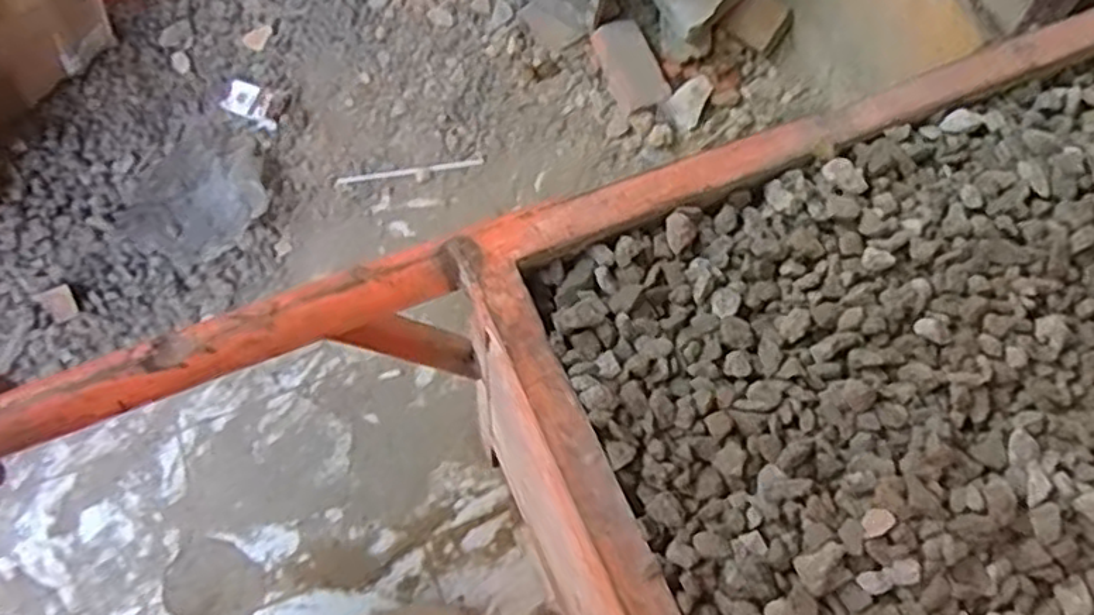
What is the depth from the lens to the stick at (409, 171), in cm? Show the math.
Edge pixels: (334, 183), (484, 161)
Real size parallel to the image plane ≈ 27.2 cm
Size in pixels = √((484 − 334)² + (183 − 161)²) = 152 px
Focal length ≈ 820 px
Distance = focal length × real size / size in pixels = 820 × 27.2 / 152 = 146.7 cm
